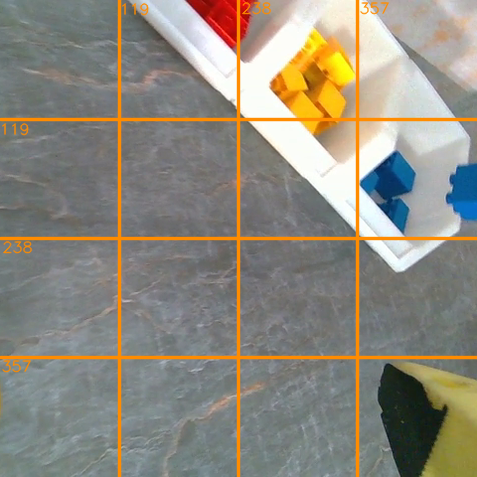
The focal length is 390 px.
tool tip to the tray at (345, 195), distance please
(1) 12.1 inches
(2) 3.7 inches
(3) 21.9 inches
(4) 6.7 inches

(1)

